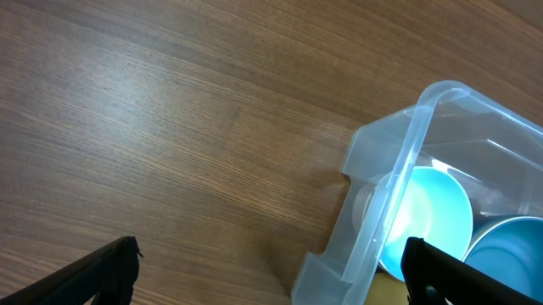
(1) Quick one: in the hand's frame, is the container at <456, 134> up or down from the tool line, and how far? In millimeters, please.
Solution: 32 down
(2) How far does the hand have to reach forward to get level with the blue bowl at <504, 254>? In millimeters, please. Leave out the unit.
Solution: 184
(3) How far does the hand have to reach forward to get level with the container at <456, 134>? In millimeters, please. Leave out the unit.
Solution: 186
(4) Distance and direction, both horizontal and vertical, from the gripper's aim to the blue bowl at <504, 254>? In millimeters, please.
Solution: 295 right and 195 down
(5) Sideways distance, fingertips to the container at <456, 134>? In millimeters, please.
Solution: 187 right
